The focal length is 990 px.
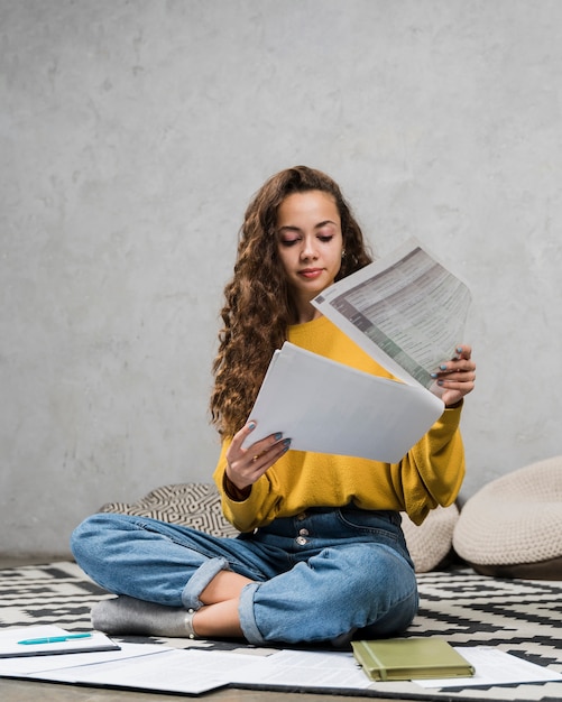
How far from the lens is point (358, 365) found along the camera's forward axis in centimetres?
155

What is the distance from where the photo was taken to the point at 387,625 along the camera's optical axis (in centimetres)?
142

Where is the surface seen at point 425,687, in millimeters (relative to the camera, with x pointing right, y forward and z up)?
(157, 1076, -367)

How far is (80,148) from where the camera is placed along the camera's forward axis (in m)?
3.26

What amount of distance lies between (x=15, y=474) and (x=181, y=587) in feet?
6.41

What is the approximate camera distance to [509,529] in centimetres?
241

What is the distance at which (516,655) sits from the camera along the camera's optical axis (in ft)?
4.26

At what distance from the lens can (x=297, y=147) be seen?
120 inches

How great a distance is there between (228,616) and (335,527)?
0.70ft

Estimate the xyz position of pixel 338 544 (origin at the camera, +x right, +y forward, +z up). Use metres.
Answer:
(0.09, 1.48, -0.29)

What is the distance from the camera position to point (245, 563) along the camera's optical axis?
60.6 inches

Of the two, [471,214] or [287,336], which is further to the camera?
[471,214]

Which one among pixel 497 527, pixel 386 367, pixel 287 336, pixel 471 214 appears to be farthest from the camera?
pixel 471 214

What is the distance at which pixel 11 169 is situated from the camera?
3330mm

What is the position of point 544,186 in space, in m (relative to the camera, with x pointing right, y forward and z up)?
(0.75, 2.83, 0.47)

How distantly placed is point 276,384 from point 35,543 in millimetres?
2262

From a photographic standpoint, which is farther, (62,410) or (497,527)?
(62,410)

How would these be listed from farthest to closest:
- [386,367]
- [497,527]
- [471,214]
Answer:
1. [471,214]
2. [497,527]
3. [386,367]

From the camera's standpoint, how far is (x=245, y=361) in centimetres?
161

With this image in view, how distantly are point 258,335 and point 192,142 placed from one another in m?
1.69

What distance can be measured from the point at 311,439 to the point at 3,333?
2252 mm

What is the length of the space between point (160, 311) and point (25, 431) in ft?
2.00

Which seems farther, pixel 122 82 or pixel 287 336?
pixel 122 82
